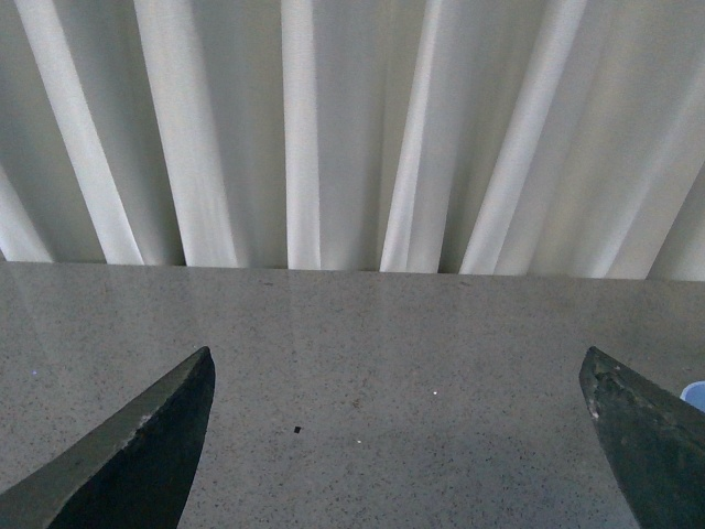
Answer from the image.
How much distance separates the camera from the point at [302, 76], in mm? 486 mm.
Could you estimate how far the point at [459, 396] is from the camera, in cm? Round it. 45 cm.
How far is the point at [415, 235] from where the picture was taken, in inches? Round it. 24 in.
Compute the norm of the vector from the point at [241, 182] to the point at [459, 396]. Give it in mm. 384 mm.
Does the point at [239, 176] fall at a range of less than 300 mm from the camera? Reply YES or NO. NO.
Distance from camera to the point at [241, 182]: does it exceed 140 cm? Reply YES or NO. NO.
